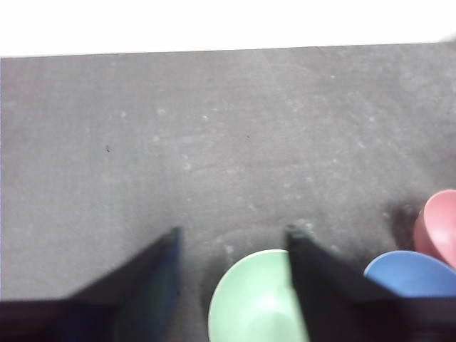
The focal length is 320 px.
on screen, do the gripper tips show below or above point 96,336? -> above
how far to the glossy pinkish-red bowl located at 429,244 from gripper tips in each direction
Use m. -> 0.234 meters right, 0.145 meters down, 0.218 meters forward
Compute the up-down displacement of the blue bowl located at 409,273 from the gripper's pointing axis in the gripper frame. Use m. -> 0.181 meters down
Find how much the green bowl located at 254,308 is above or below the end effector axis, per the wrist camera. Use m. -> 0.210 meters down
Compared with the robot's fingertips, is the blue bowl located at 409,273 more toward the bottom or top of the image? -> bottom
